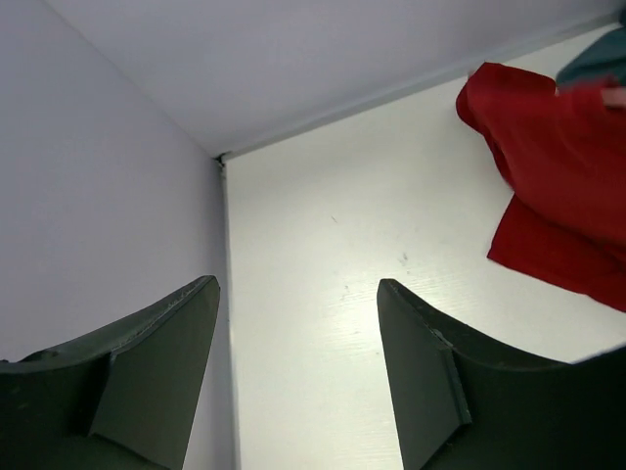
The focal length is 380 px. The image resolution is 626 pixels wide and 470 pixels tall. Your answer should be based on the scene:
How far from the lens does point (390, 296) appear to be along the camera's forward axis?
0.402 feet

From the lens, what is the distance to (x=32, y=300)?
34.9cm

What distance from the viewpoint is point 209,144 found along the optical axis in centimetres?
73.2

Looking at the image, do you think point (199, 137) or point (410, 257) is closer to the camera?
point (410, 257)

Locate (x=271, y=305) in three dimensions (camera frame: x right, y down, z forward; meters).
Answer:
(-0.060, 0.102, 0.602)

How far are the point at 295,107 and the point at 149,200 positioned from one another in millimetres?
302

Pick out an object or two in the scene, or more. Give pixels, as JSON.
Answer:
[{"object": "t-shirt", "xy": [558, 166]}]

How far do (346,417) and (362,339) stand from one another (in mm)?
104

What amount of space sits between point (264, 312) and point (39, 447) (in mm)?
551

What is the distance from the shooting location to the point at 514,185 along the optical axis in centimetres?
51.4

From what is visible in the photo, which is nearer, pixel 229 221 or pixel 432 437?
pixel 432 437

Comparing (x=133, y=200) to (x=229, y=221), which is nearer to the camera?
(x=133, y=200)

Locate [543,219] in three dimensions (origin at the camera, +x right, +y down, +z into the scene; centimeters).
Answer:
(30.7, -2.8, 49.7)

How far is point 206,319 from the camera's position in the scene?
5.43 inches

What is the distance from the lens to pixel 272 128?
714 mm

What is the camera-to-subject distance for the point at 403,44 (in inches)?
23.17

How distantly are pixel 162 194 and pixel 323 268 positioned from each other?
270 millimetres

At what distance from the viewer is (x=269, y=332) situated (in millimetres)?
588
